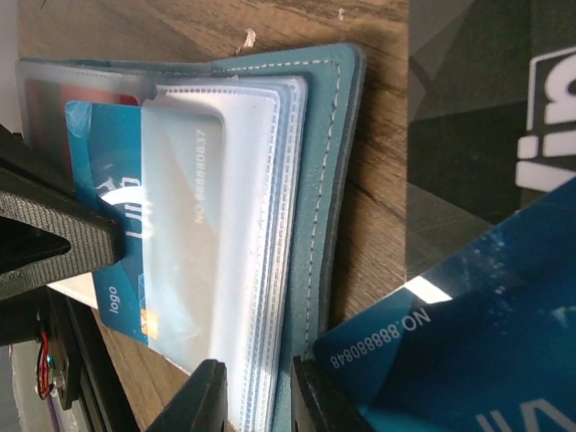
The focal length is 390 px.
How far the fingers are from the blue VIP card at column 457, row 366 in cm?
about 4.6 cm
